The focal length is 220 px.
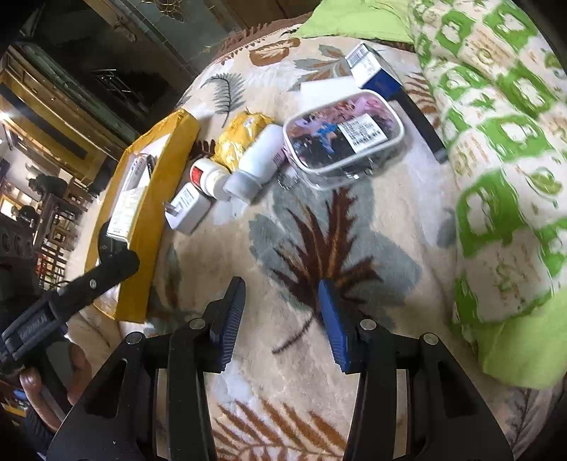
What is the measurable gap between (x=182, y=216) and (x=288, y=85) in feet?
0.714

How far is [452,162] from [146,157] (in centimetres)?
46.8

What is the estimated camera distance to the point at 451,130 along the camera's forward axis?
4.22 inches

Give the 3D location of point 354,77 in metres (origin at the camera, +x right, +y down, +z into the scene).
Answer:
(0.076, -0.161, 0.176)

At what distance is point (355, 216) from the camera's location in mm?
157

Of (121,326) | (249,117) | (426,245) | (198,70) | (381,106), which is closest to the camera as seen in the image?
(426,245)

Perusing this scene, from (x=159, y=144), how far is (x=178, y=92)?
119.2 cm

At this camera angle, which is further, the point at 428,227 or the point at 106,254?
the point at 106,254

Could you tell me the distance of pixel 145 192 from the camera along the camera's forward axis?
22.2 cm

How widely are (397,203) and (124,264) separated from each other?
0.650ft

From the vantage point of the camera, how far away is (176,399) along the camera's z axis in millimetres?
40

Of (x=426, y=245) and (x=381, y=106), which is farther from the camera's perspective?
(x=381, y=106)

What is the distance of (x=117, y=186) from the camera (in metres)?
0.357

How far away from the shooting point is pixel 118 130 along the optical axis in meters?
1.037

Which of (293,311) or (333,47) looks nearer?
(293,311)

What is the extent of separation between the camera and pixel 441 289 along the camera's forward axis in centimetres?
11.0

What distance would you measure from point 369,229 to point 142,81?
3.818m

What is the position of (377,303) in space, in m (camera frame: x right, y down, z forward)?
(0.062, 0.046, 0.128)

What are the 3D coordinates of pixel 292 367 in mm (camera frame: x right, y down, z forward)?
(7, 96, 134)

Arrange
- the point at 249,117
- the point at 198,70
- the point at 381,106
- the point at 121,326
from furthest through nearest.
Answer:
the point at 198,70
the point at 121,326
the point at 249,117
the point at 381,106

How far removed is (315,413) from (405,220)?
0.151 m

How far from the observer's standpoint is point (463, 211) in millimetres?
91

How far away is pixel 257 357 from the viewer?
14.6cm
